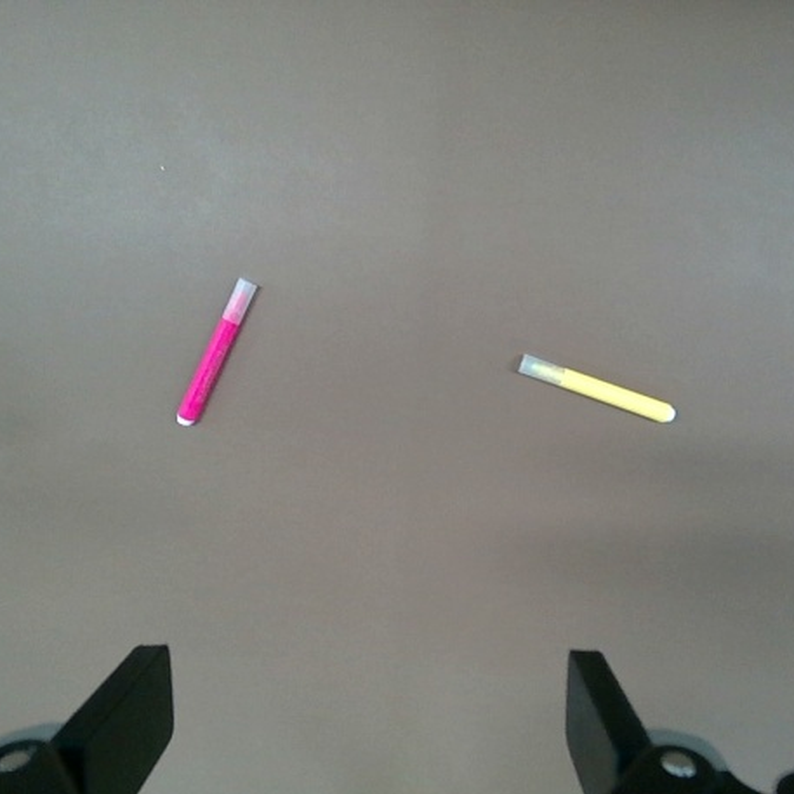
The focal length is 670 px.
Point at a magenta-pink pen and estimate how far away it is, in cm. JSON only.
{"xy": [230, 322], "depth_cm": 55.3}
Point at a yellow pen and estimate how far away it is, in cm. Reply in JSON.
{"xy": [539, 369], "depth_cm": 55.4}
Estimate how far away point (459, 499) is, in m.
0.582
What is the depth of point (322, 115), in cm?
52.6
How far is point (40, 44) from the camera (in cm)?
52.3
